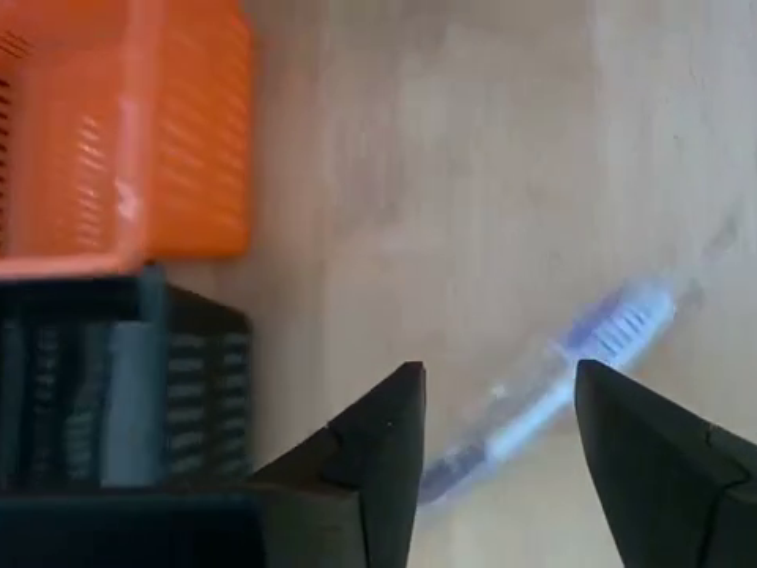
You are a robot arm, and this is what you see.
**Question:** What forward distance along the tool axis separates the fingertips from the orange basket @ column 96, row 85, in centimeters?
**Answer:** 13.0 centimeters.

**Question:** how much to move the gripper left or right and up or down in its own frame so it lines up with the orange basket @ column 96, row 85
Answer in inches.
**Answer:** 6.2 inches left / 2.5 inches up.

